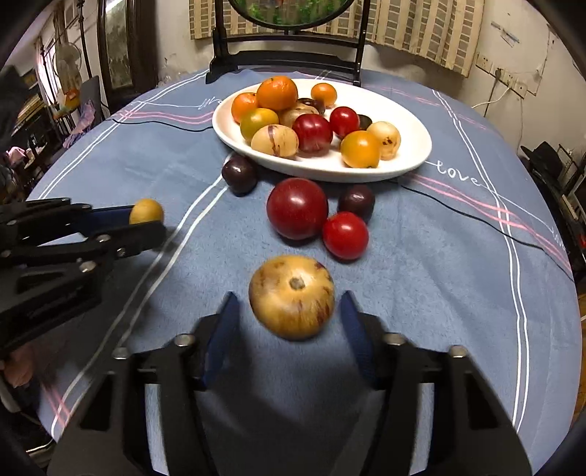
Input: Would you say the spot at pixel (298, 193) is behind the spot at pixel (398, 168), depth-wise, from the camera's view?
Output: no
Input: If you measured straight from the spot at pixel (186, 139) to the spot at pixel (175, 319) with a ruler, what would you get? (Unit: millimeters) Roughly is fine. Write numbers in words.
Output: two hundred eighteen millimetres
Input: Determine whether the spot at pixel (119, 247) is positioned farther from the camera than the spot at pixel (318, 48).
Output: no
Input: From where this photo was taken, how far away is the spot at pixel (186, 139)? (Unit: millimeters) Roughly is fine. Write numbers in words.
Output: two hundred forty millimetres
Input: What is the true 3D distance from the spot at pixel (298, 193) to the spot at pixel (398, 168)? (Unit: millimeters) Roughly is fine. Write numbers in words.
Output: eighty-nine millimetres
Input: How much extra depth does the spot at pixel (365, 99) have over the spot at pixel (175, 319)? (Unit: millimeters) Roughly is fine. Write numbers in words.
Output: one hundred sixty millimetres
